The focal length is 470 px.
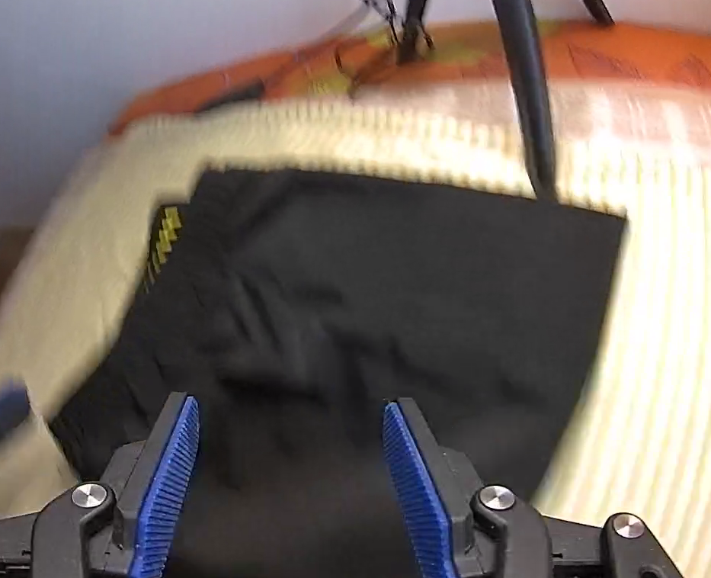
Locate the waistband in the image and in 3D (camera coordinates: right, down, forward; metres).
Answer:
(167, 240), at (-0.111, -0.029, 0.265)

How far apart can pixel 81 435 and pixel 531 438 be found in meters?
0.21

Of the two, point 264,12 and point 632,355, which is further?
point 264,12

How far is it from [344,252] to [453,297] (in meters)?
0.06

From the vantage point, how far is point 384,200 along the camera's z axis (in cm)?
22.1

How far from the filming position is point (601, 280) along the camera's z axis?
0.16 m

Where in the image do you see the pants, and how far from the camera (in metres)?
(357,339), 0.187 metres

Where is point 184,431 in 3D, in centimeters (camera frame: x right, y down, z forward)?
(-3.8, 3.3, 9.9)

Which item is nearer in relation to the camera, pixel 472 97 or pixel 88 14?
pixel 472 97

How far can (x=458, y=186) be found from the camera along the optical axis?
8.36 inches

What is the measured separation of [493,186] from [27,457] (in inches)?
12.06

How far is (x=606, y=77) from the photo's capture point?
233mm

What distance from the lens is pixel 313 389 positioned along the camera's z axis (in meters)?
0.18

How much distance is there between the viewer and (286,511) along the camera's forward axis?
0.16 metres

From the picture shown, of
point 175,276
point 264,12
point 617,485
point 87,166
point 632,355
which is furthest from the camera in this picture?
point 87,166

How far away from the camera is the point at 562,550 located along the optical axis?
0.226ft

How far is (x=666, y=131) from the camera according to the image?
0.20 meters

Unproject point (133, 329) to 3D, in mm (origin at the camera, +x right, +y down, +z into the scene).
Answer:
(-120, 22, 237)

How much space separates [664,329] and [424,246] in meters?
0.11
